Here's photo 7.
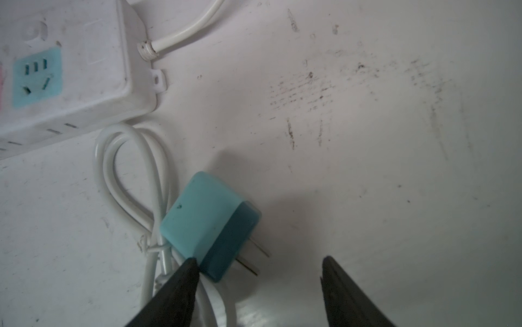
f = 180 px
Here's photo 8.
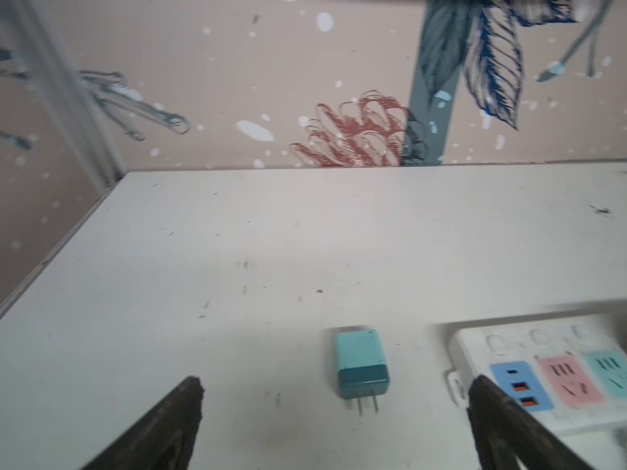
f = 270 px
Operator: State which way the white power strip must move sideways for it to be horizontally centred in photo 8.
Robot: left
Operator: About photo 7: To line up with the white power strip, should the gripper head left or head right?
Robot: left
